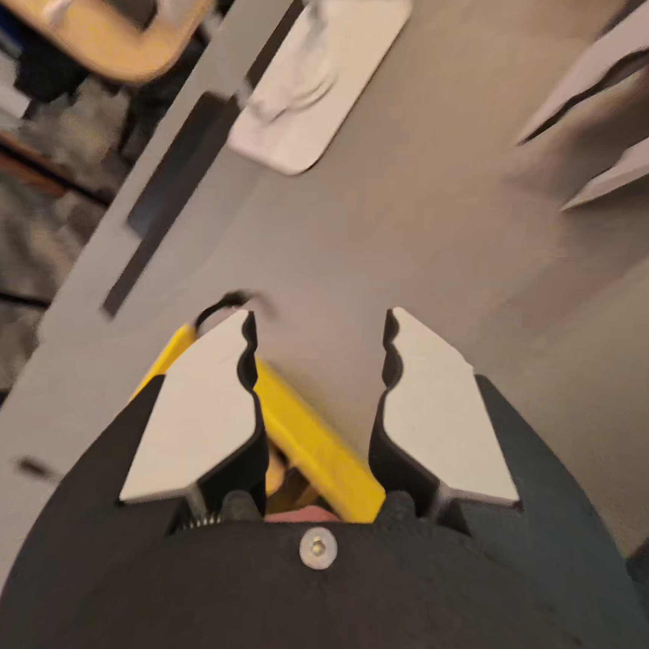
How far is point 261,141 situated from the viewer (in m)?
0.411

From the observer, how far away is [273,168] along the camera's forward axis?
0.396 meters

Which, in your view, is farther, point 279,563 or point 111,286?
point 111,286

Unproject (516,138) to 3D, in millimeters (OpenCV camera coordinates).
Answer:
(168, -161, 277)

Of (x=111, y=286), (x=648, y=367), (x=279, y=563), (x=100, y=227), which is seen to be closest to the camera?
(x=279, y=563)

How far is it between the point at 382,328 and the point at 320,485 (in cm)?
15.3

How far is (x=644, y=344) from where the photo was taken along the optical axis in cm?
20.8

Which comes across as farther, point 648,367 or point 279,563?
point 648,367

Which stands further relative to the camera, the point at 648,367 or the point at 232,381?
the point at 648,367

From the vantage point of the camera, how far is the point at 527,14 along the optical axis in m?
0.299

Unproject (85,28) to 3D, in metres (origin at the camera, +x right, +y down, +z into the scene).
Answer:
(-0.177, -0.218, 0.233)

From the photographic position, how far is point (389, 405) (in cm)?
7.9

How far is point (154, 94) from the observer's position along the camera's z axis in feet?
5.247

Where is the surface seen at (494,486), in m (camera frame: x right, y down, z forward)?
(0.034, 0.033, 0.061)

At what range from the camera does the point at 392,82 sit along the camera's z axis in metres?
0.347

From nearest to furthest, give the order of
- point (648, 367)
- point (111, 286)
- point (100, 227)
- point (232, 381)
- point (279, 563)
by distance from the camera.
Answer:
point (279, 563)
point (232, 381)
point (648, 367)
point (111, 286)
point (100, 227)

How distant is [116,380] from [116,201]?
1.059 ft

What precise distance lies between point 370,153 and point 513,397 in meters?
0.278

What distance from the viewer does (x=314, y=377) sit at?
0.306 m

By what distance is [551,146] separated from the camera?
263 millimetres

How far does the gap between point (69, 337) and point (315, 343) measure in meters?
0.475

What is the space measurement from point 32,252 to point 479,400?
3.121 metres

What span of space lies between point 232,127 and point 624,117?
1.404ft
